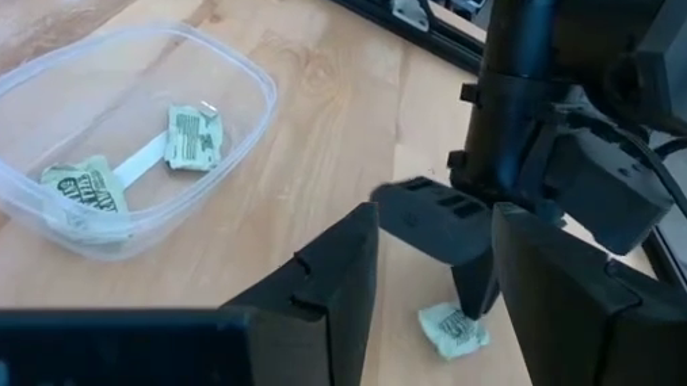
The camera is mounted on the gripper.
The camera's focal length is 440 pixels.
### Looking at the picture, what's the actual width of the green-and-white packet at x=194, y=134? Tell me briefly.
roughly 3.0 centimeters

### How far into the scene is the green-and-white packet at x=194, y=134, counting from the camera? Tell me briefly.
Close to 26.7 centimeters.

